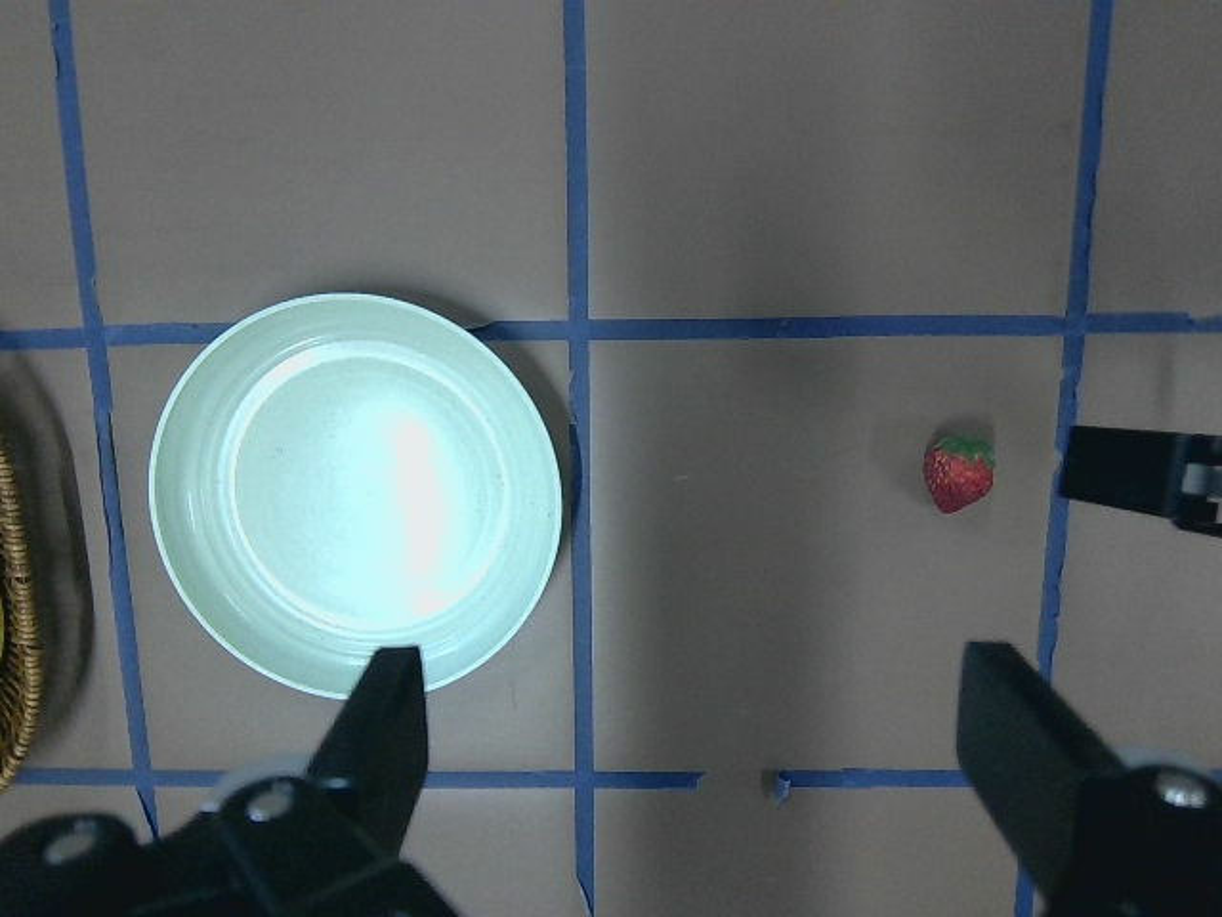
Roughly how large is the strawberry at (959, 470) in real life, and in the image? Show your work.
Physical span ≈ 3.4 cm
Opposite edges: (959, 436), (959, 509)
Span in pixels = 509 − 436 = 73 px
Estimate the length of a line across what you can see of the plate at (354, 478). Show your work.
Physical span ≈ 19.5 cm
Opposite edges: (150, 511), (558, 476)
Span in pixels = √((558 − 150)² + (511 − 476)²) = 409 px
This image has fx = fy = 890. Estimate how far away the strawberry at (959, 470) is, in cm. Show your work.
Depth = focal length × physical span ÷ span in pixels = 890 × 3.4 ÷ 73 = 41.5 cm
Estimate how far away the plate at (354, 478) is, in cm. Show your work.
Depth = focal length × physical span ÷ span in pixels = 890 × 19.5 ÷ 409 = 42.4 cm
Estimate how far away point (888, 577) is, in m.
0.450
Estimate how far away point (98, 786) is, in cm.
48.0
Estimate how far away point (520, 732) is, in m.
0.469
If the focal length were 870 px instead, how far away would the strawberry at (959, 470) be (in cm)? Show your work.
Depth = focal length × physical span ÷ span in pixels = 870 × 3.4 ÷ 73 = 40.5 cm
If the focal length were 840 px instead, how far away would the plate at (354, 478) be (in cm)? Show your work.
Depth = focal length × physical span ÷ span in pixels = 840 × 19.5 ÷ 409 = 40.0 cm
